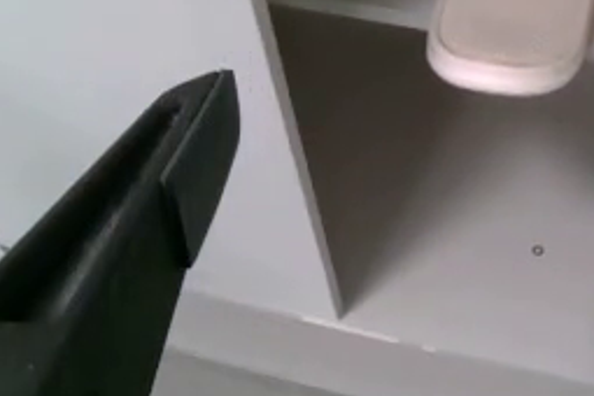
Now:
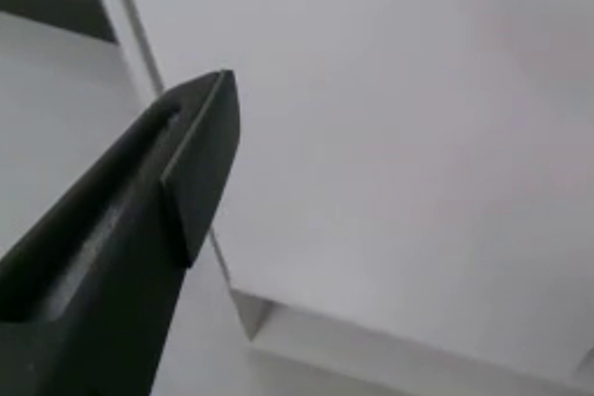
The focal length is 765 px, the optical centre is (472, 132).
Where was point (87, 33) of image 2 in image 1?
out of view
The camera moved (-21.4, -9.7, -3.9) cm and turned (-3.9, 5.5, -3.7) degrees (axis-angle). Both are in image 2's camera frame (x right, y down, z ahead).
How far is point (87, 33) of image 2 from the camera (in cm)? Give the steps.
Same point in image 1: out of view, so can't triangulate
Estimated depth ≈ 69.6 cm
